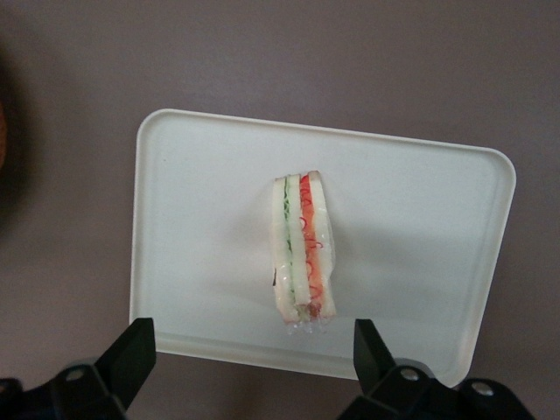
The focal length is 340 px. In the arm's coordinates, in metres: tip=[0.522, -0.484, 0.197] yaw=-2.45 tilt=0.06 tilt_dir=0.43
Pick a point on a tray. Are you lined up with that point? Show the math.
Tray: at (418, 207)
Going straight down, the gripper lands at: (277, 248)
Gap right in the picture ~ 0.141 m
Gap up in the picture ~ 0.030 m
Picture right, in the arm's axes = (cos(yaw), sin(yaw)) = (cos(-2.45), sin(-2.45)) = (-0.770, -0.638)
Picture up, in the arm's axes = (-sin(yaw), cos(yaw)) = (0.638, -0.770)
Move = gap right * picture right + gap up * picture up = 0.141 * (-0.770, -0.638) + 0.030 * (0.638, -0.770) = (-0.089, -0.113) m
New position = tip + move = (0.522, -0.484) + (-0.089, -0.113) = (0.433, -0.597) m
Length of the move = sqrt((-0.089)**2 + (-0.113)**2) = 0.144 m
Lined up (within 0.02 m)? 0.144 >= 0.02, so no
